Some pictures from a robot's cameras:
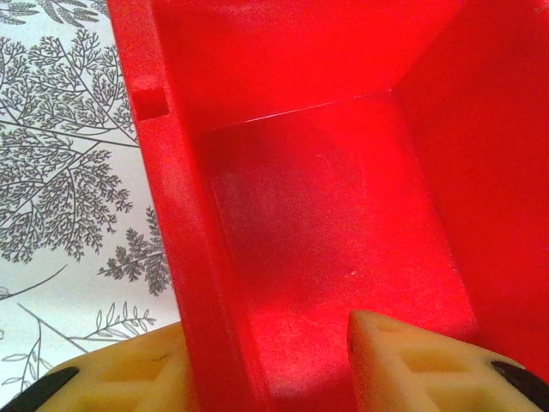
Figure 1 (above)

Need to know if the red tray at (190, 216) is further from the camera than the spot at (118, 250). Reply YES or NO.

NO

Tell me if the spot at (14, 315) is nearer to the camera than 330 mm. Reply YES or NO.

YES

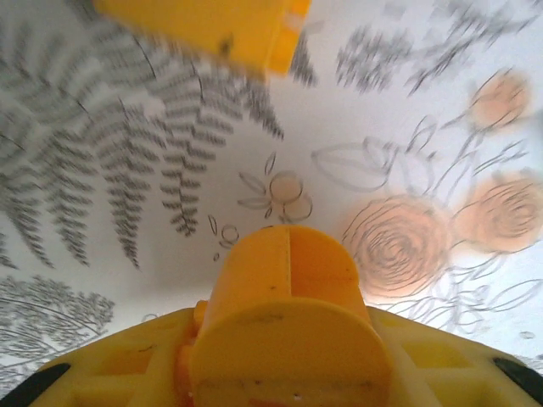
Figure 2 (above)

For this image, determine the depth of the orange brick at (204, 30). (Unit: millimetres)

70 mm

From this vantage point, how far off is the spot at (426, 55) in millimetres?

100 mm

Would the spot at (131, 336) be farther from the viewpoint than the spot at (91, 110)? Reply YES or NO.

NO

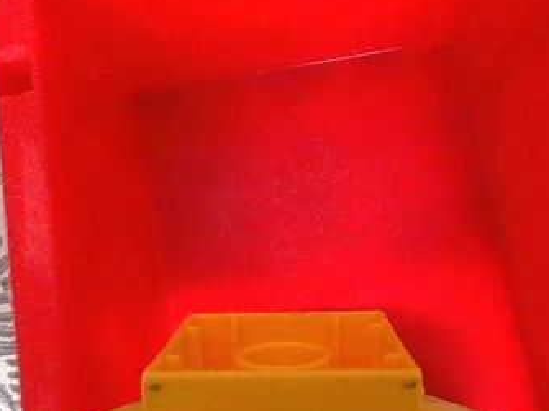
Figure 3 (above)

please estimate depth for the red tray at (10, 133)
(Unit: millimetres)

115 mm

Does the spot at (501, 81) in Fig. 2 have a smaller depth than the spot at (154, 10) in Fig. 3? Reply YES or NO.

YES

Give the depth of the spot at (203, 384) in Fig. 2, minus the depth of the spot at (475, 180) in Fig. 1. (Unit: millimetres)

-72 mm

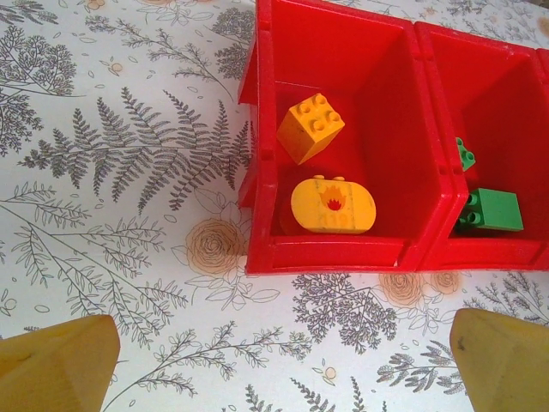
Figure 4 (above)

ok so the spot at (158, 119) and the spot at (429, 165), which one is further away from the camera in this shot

the spot at (158, 119)

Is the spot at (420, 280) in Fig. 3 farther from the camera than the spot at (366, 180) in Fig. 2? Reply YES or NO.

YES

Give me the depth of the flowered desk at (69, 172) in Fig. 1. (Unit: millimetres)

144 mm

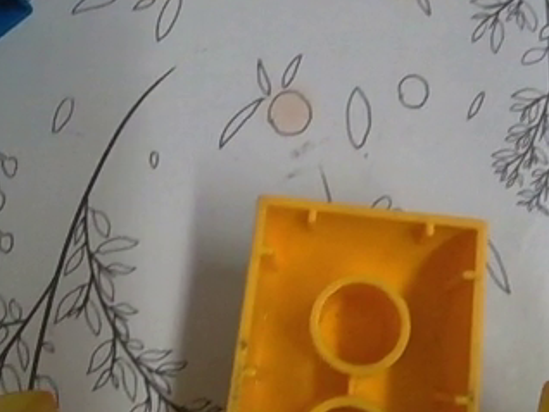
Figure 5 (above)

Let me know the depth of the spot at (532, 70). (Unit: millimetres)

120 mm

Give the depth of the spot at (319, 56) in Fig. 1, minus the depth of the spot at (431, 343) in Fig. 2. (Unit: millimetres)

57 mm

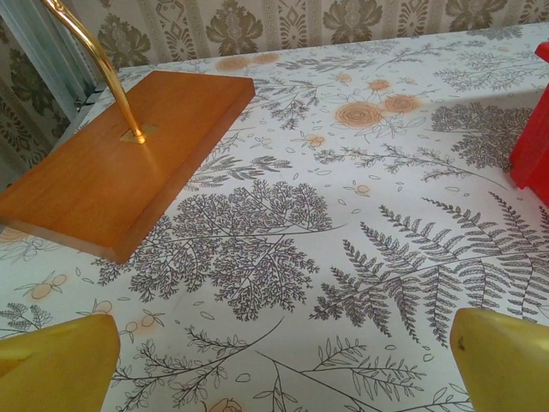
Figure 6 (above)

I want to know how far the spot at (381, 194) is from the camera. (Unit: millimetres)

228 mm

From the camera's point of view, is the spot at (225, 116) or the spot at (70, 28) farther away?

the spot at (225, 116)

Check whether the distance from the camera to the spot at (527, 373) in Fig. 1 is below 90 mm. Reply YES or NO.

YES

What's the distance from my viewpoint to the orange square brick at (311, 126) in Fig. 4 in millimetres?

237 mm

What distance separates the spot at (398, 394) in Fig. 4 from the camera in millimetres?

233 mm

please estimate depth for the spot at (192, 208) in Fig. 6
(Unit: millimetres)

240 mm

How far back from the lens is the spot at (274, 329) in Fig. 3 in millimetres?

97 mm

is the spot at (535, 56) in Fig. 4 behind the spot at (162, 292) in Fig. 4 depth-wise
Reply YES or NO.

YES

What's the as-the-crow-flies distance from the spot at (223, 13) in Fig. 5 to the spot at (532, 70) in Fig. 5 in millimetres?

58 mm

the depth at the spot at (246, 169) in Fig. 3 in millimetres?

190 mm

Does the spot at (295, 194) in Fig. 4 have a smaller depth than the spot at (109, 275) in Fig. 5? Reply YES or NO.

NO

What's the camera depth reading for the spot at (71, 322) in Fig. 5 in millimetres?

114 mm

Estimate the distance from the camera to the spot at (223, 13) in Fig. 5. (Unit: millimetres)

127 mm

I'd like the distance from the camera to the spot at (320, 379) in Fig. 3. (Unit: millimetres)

69 mm

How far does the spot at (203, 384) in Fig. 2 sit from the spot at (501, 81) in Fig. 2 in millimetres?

118 mm

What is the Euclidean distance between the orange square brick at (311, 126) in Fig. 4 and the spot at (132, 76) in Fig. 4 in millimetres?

146 mm

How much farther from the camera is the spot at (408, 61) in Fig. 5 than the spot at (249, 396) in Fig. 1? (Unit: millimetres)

58 mm

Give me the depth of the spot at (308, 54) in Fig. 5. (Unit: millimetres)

124 mm

